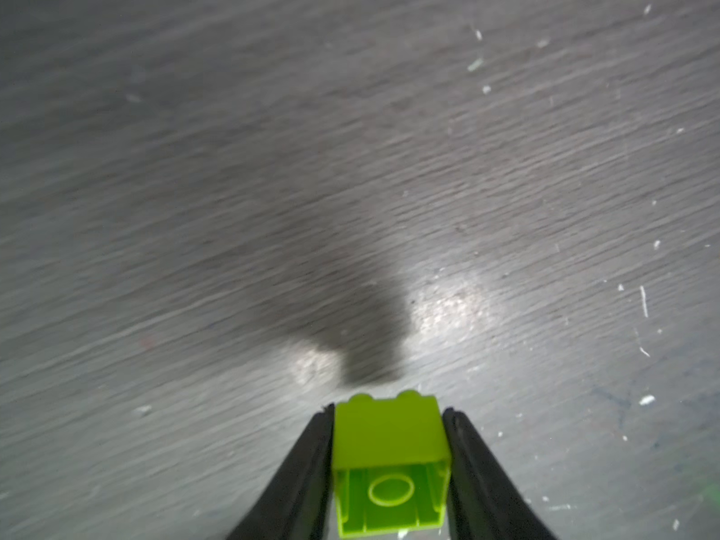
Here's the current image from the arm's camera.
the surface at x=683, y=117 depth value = 9.5 centimeters
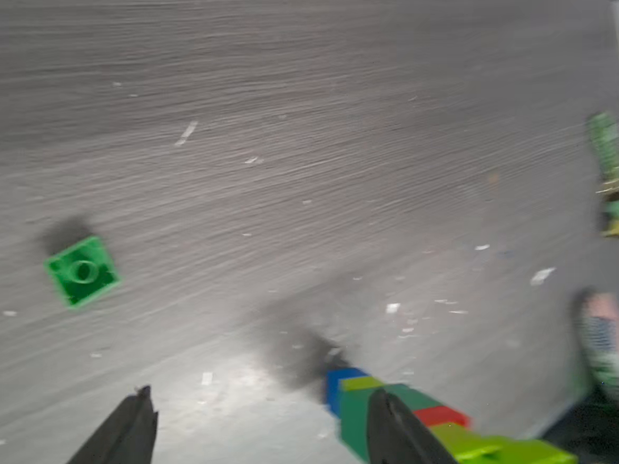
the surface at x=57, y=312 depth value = 20.9 centimeters
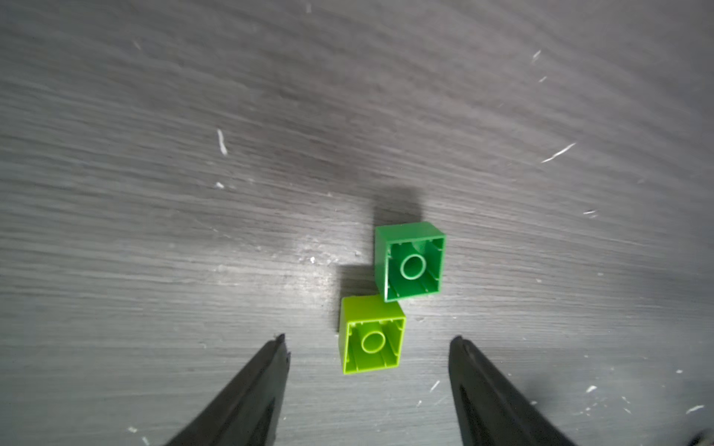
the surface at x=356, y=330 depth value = 13.8 centimeters
